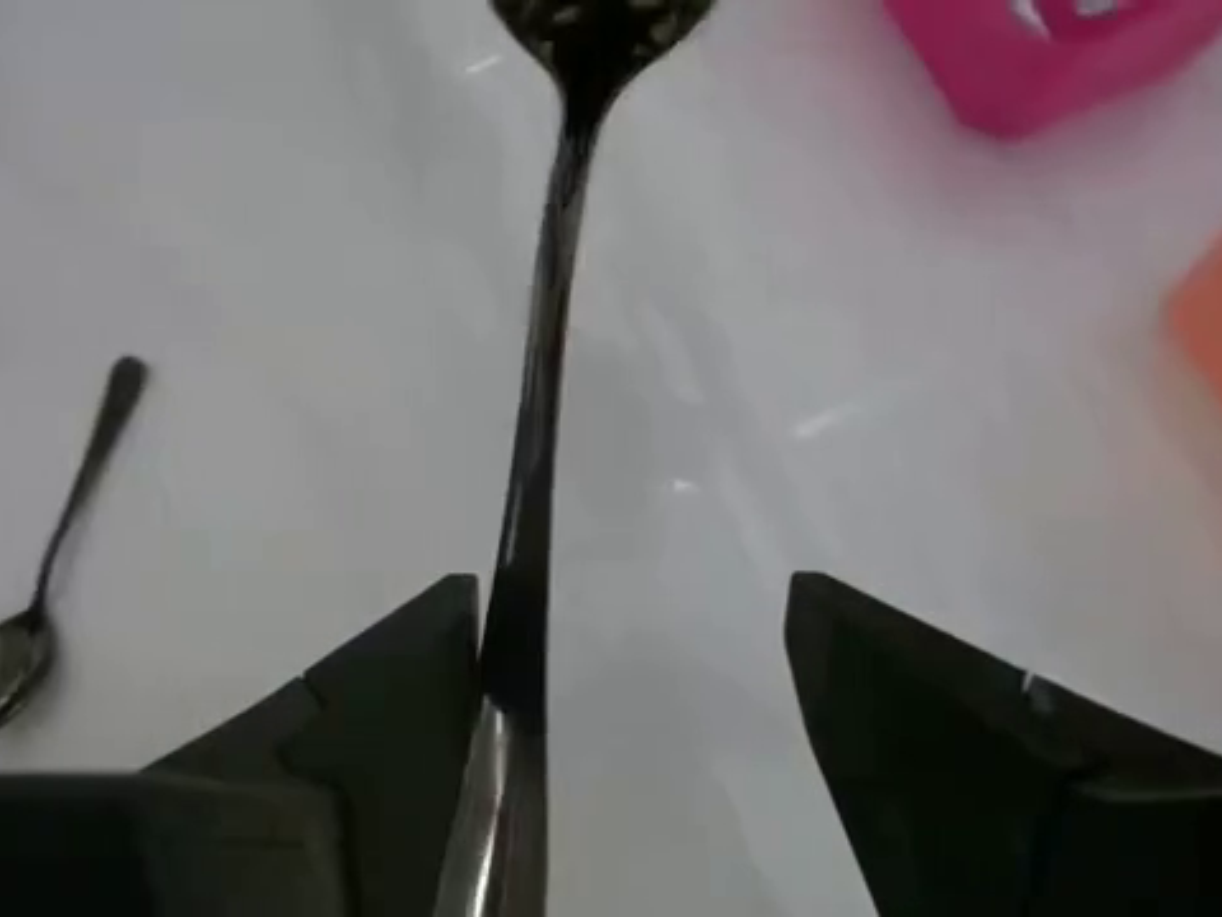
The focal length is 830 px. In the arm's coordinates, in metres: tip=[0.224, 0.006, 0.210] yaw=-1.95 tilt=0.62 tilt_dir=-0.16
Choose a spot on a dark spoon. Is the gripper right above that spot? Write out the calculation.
Dark spoon: pixel (14, 653)
Going straight down, the gripper lands at: (665, 649)
Gap right in the picture ≈ -0.263 m
Gap up in the picture ≈ -0.002 m
Picture right, in the arm's axes = (cos(yaw), sin(yaw)) = (cos(-1.95), sin(-1.95)) = (-0.370, -0.929)
Picture up, in the arm's axes = (-sin(yaw), cos(yaw)) = (0.929, -0.370)
Move = gap right × picture right + gap up × picture up = -0.263 × (-0.370, -0.929) + (-0.002) × (0.929, -0.370) = (0.095, 0.245) m
New position = tip + move = (0.224, 0.006) + (0.095, 0.245) = (0.319, 0.251) m
Length of the move = √(0.095² + 0.245²) = 0.263 m
Lined up (within 0.02 m)? 0.263 ≥ 0.02, so no
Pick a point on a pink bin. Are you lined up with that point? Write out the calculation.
Pink bin: pixel (1032, 59)
Going straight down, the gripper lands at: (665, 649)
Gap right in the picture ≈ 0.142 m
Gap up in the picture ≈ 0.211 m
Picture right, in the arm's axes = (cos(yaw), sin(yaw)) = (cos(-1.95), sin(-1.95)) = (-0.370, -0.929)
Picture up, in the arm's axes = (-sin(yaw), cos(yaw)) = (0.929, -0.370)
Move = gap right × picture right + gap up × picture up = 0.142 × (-0.370, -0.929) + 0.211 × (0.929, -0.370) = (0.143, -0.210) m
New position = tip + move = (0.224, 0.006) + (0.143, -0.210) = (0.367, -0.204) m
Length of the move = √(0.143² + (-0.210)²) = 0.254 m
Lined up (within 0.02 m)? 0.254 ≥ 0.02, so no
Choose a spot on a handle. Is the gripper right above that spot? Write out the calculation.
Handle: pixel (126, 383)
Going straight down, the gripper lands at: (665, 649)
Gap right in the picture ≈ -0.240 m
Gap up in the picture ≈ 0.119 m
Picture right, in the arm's axes = (cos(yaw), sin(yaw)) = (cos(-1.95), sin(-1.95)) = (-0.370, -0.929)
Picture up, in the arm's axes = (-sin(yaw), cos(yaw)) = (0.929, -0.370)
Move = gap right × picture right + gap up × picture up = -0.240 × (-0.370, -0.929) + 0.119 × (0.929, -0.370) = (0.199, 0.179) m
New position = tip + move = (0.224, 0.006) + (0.199, 0.179) = (0.423, 0.185) m
Length of the move = √(0.199² + 0.179²) = 0.268 m
Lined up (within 0.02 m)? 0.268 ≥ 0.02, so no
